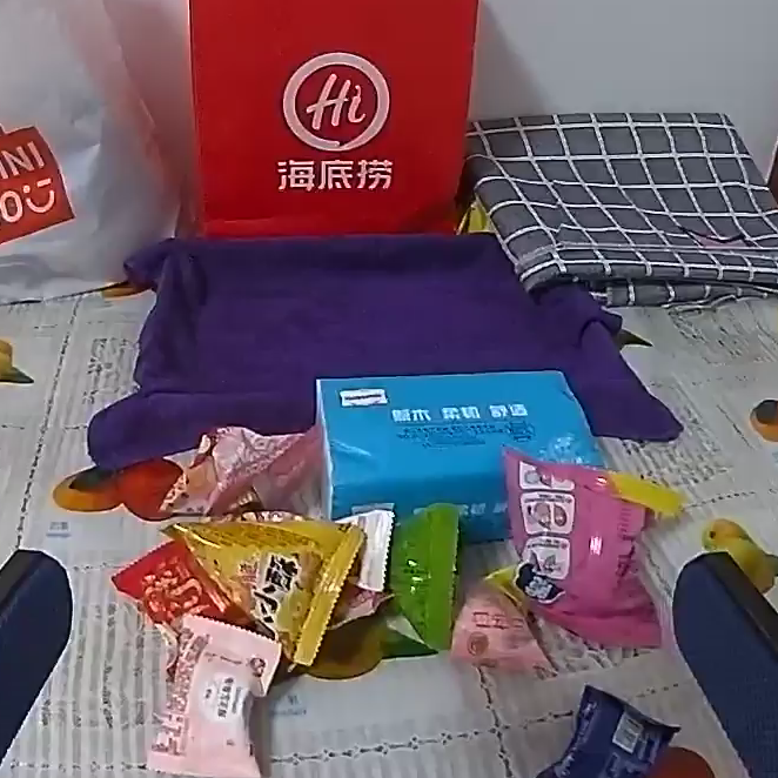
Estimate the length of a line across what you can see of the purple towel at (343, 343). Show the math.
Physical size ≈ 35.0 cm
Endpoints: (139, 354), (615, 329)
Size in pixels = √((615 - 139)² + (354 - 329)²) = 477 px
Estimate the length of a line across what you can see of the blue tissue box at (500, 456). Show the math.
Physical size ≈ 15.2 cm
Endpoints: (326, 462), (597, 453)
Size in pixels = √((597 - 326)² + (462 - 453)²) = 271 px
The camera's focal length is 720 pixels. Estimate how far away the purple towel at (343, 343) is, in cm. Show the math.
Depth = focal length · physical size / size in pixels = 720 · 35.0 / 477 = 52.8 cm
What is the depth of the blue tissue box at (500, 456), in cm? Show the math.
Depth = focal length · physical size / size in pixels = 720 · 15.2 / 271 = 40.4 cm
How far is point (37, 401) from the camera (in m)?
0.480
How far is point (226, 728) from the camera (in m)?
0.286
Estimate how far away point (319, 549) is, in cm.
33.0
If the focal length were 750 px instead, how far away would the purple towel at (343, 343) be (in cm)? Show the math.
Depth = focal length · physical size / size in pixels = 750 · 35.0 / 477 = 55.0 cm
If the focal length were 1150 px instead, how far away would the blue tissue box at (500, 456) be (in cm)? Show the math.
Depth = focal length · physical size / size in pixels = 1150 · 15.2 / 271 = 64.5 cm
